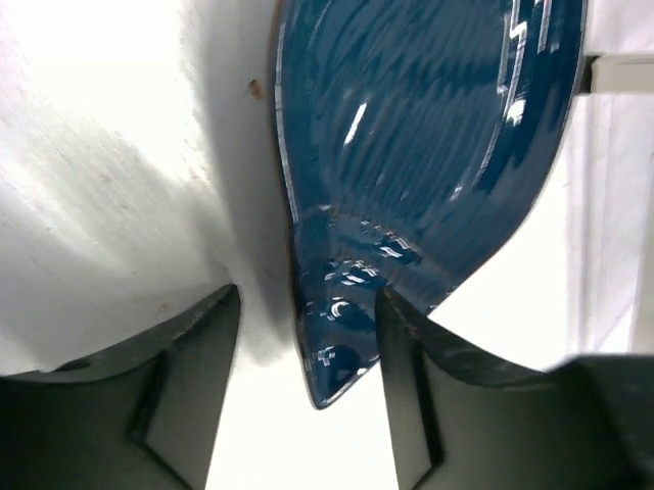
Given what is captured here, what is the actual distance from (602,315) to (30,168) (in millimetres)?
516

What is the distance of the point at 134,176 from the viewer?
119 mm

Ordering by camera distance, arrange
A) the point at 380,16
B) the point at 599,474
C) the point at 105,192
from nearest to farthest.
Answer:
the point at 599,474 → the point at 105,192 → the point at 380,16

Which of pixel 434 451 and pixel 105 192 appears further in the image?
pixel 105 192

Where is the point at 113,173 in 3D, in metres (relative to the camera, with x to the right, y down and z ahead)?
(-0.059, -0.022, 0.115)

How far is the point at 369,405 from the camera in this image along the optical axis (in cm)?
22.7

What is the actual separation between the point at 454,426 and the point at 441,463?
16 millimetres

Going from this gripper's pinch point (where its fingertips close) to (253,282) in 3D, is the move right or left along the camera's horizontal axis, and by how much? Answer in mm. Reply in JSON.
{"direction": "left", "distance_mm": 20}

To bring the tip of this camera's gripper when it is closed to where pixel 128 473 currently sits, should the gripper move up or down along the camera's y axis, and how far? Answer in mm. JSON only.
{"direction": "down", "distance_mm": 24}

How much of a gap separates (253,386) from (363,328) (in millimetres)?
54

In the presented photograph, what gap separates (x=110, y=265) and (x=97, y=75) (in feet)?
0.179

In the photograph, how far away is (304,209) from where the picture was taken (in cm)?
14.3

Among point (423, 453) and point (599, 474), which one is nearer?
point (599, 474)

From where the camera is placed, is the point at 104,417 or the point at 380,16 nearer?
the point at 104,417

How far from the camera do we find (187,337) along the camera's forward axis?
0.096 metres

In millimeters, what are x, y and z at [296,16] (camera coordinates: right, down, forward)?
(-7, -71, 122)

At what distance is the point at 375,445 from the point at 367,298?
126mm

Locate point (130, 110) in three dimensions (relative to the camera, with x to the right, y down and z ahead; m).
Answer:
(-0.054, -0.039, 0.113)

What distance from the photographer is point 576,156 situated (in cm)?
28.0

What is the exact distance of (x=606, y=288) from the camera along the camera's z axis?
0.411 metres

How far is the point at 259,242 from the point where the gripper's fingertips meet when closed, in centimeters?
2.6

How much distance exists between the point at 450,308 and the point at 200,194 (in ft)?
0.569

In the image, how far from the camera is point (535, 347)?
0.350 meters

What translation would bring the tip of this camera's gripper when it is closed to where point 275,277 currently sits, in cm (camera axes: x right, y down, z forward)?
(-1.2, -0.5, 1.1)

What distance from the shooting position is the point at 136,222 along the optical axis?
0.123 m

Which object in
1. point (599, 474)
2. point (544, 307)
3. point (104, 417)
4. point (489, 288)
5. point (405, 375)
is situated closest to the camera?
point (599, 474)

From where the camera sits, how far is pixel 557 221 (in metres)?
0.294
